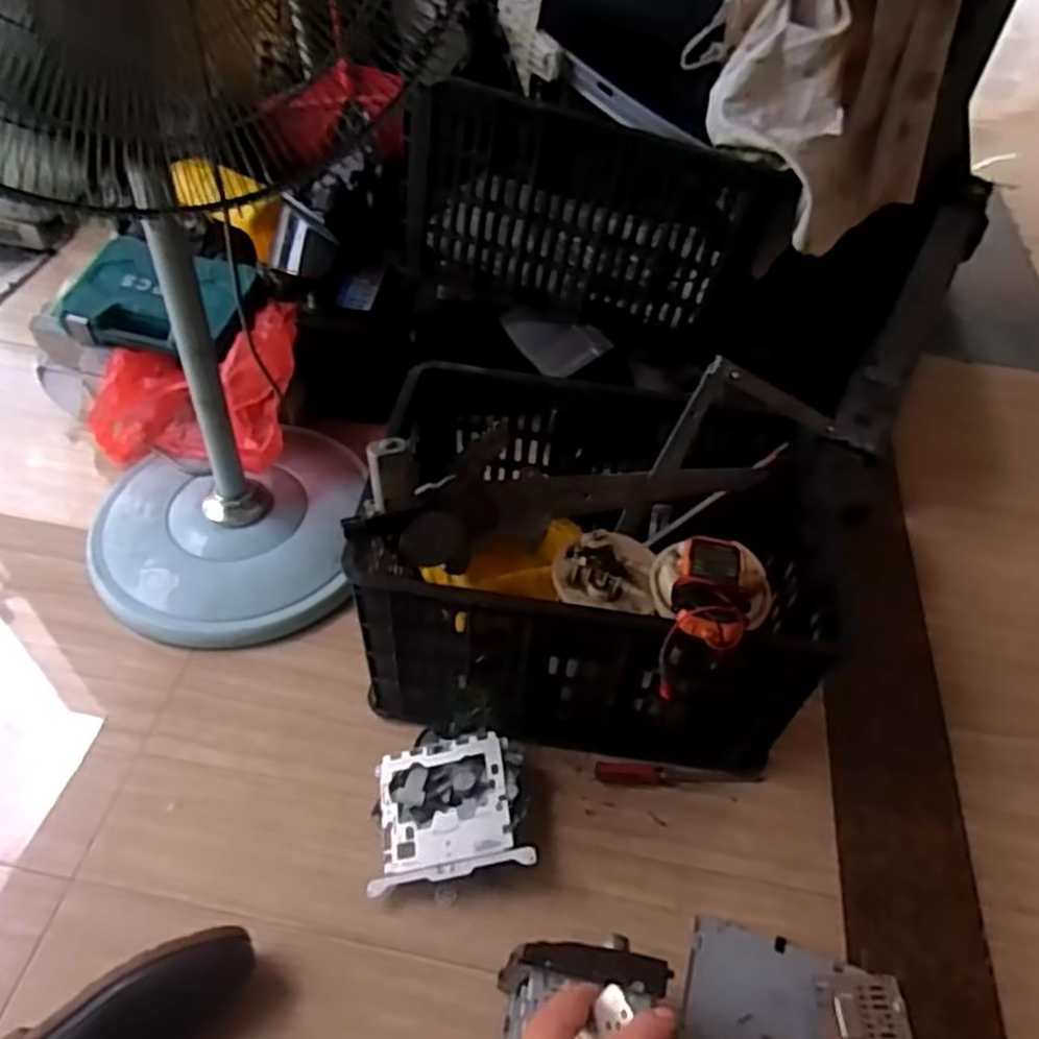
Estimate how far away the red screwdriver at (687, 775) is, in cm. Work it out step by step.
Edges: (593, 770), (762, 781)
Physical size across the line of sight ~ 19.8 cm
Size in pixels = sqrt((762 - 593)**2 + (781 - 770)**2) = 169 px
Focal length ~ 800 px
Distance from the camera = focal length * physical size / size in pixels = 800 * 19.8 / 169 = 93.7 cm
